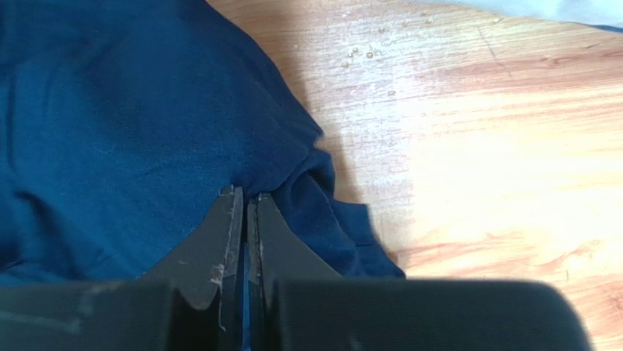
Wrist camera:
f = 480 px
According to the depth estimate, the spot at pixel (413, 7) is twenty-two centimetres from the camera.
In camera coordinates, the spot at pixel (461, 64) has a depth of twenty-three centimetres.
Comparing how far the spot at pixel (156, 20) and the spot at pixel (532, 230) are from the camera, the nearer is the spot at pixel (156, 20).
